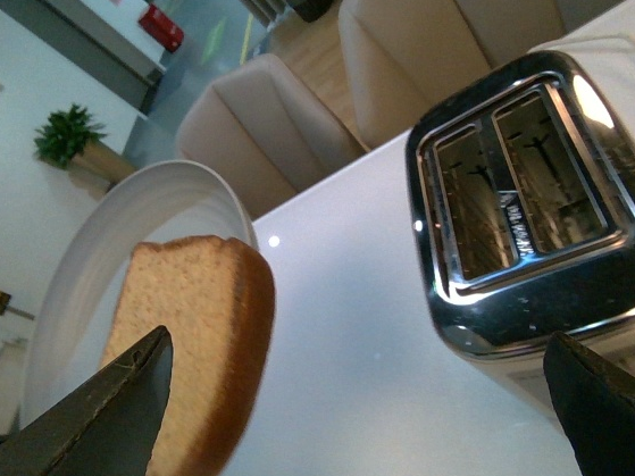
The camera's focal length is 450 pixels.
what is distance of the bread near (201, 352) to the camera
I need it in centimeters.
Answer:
17.8 centimetres.
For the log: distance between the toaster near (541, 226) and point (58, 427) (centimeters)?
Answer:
30.0 centimetres.
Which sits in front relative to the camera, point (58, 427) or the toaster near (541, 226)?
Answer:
Point (58, 427).
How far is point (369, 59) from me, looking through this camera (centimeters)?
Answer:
79.7 centimetres.
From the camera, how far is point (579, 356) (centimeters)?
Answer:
8.9 centimetres.
